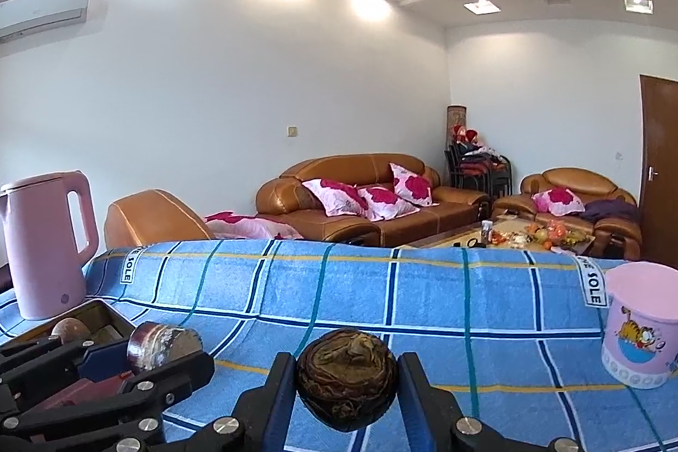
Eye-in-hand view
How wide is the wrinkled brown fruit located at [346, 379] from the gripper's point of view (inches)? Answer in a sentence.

The wrinkled brown fruit located at [346, 379] is roughly 1.4 inches across.

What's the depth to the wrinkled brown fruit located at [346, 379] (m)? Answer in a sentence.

The wrinkled brown fruit located at [346, 379] lies at roughly 0.107 meters from the camera.

